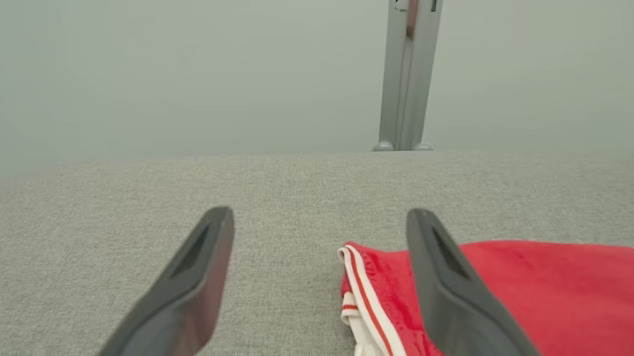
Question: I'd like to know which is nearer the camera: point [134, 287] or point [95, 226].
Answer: It's point [134, 287].

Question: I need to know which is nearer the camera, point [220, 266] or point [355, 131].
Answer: Point [220, 266] is the nearer one.

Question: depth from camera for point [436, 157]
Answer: Roughly 45.9 centimetres from the viewpoint.

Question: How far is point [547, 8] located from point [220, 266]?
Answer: Around 77.2 centimetres.

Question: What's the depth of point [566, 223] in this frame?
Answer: 34.0 centimetres from the camera.

